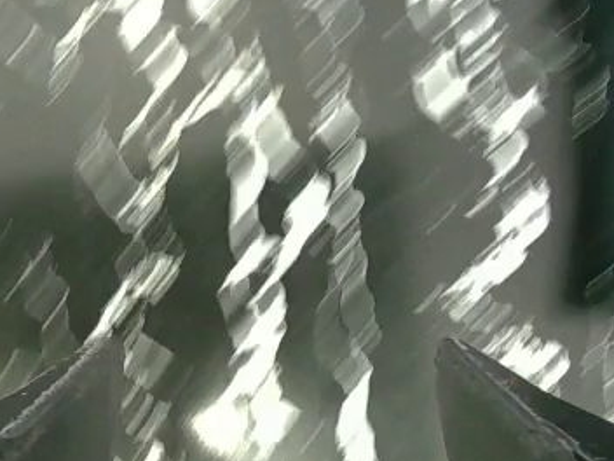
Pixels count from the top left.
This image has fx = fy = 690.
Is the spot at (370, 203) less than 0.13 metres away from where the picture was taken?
no
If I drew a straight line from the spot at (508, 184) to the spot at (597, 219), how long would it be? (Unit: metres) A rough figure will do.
0.05 metres
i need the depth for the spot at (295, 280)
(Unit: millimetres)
306 millimetres
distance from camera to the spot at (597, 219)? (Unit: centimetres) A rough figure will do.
34 centimetres
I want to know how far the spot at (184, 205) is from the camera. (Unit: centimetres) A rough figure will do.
30 centimetres
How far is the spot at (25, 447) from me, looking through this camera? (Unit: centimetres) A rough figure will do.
9 centimetres
